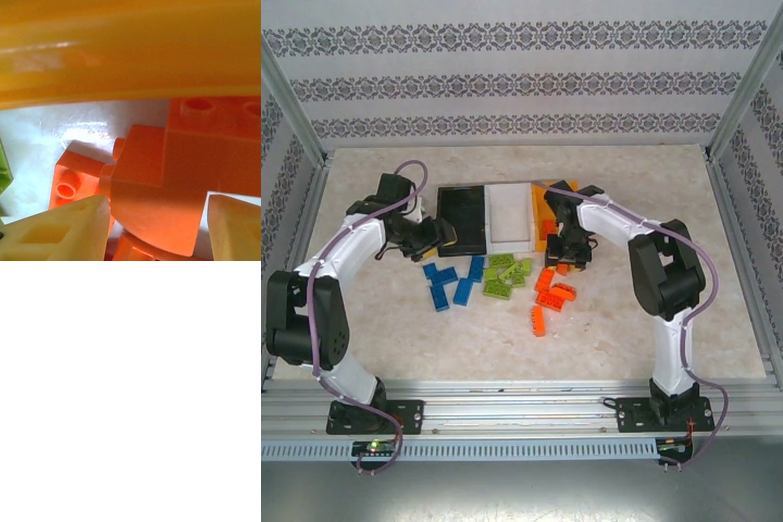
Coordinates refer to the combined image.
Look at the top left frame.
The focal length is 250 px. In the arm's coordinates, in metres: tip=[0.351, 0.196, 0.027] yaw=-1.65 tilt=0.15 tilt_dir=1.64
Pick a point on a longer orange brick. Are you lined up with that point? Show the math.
Longer orange brick: pixel (257, 149)
Spot straight below the gripper: (158, 206)
Offset right in the picture ≈ 0.026 m
Offset up in the picture ≈ 0.037 m
Picture right, in the arm's axes = (cos(yaw), sin(yaw)) = (cos(-1.65), sin(-1.65)) = (-0.079, -0.997)
Picture up, in the arm's axes = (-sin(yaw), cos(yaw)) = (0.997, -0.079)
Move = offset right * picture right + offset up * picture up = 0.026 * (-0.079, -0.997) + 0.037 * (0.997, -0.079) = (0.035, -0.029) m
Goal = tip + move = (0.351, 0.196) + (0.035, -0.029) = (0.386, 0.167) m
Length of the move = sqrt(0.035^2 + (-0.029)^2) = 0.045 m
Lined up (within 0.02 m)? 0.045 >= 0.02, so no
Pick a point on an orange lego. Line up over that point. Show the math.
Orange lego: pixel (151, 211)
Spot straight below the gripper: (158, 206)
Offset right in the picture ≈ -0.001 m
Offset up in the picture ≈ 0.011 m, after correcting for the viewing angle (in raw pixels, the point is below the landing spot)
Picture right, in the arm's axes = (cos(yaw), sin(yaw)) = (cos(-1.65), sin(-1.65)) = (-0.079, -0.997)
Picture up, in the arm's axes = (-sin(yaw), cos(yaw)) = (0.997, -0.079)
Move = offset right * picture right + offset up * picture up = -0.001 * (-0.079, -0.997) + 0.011 * (0.997, -0.079) = (0.011, 0.000) m
Goal = tip + move = (0.351, 0.196) + (0.011, 0.000) = (0.362, 0.196) m
Length of the move = sqrt(0.011^2 + 0.000^2) = 0.011 m
Lined up before the move (within 0.02 m)? 0.011 < 0.02, so yes
